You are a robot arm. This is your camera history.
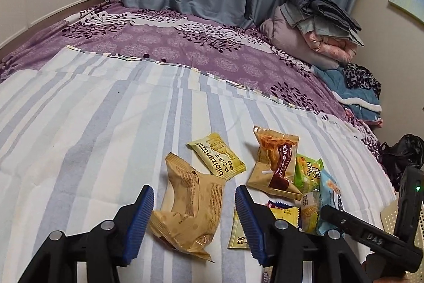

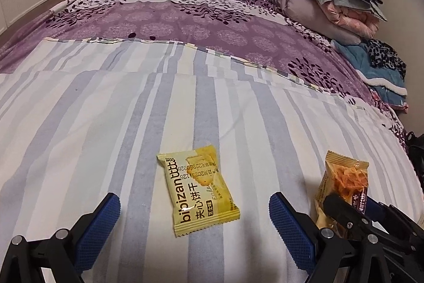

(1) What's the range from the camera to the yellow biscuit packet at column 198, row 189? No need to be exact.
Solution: Approximately 6 in.
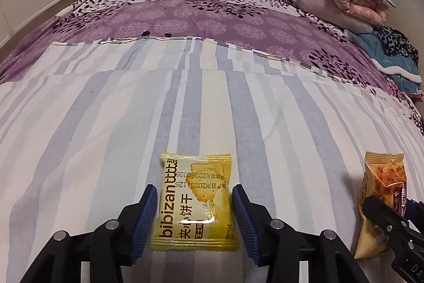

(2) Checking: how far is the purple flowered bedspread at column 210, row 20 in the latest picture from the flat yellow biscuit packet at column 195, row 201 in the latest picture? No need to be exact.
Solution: Approximately 21 in.
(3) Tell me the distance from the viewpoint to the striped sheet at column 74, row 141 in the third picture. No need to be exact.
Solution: Approximately 6 in.
